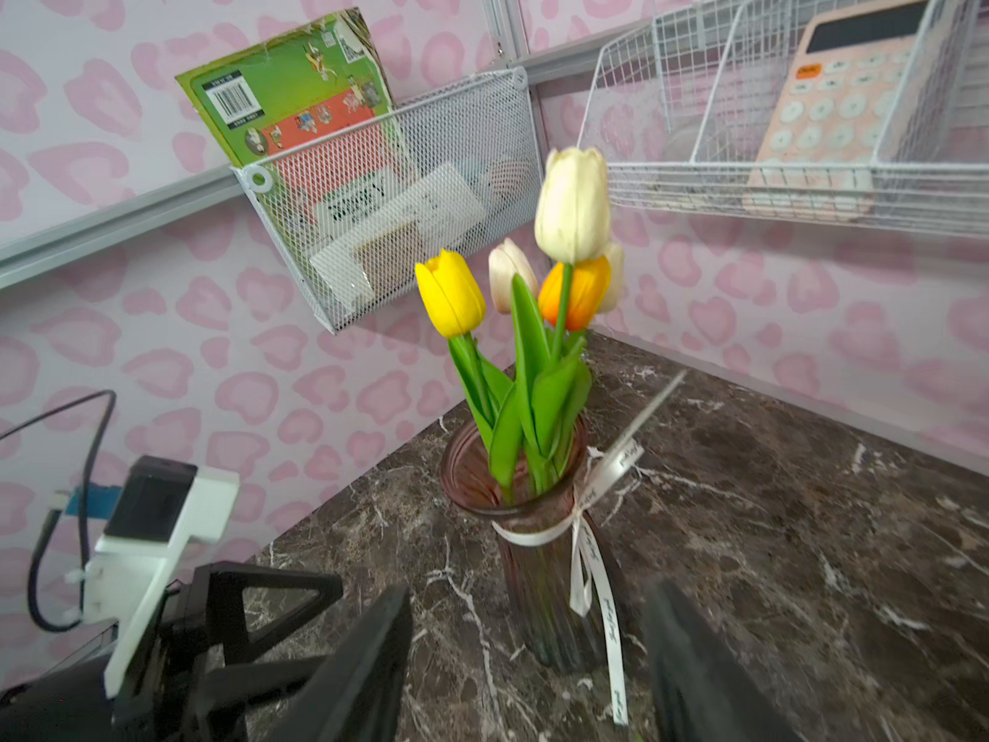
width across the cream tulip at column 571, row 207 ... 3.1 cm
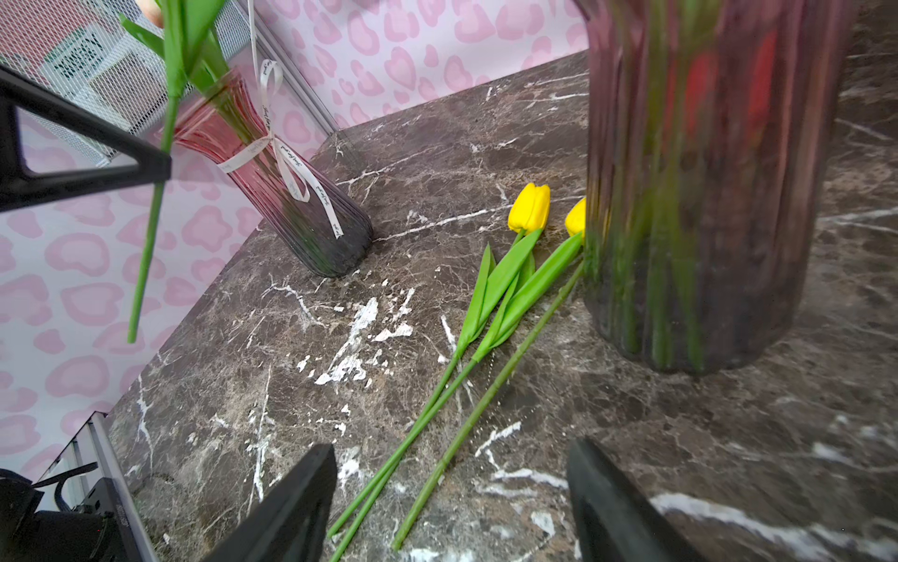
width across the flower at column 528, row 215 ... 3.2 cm
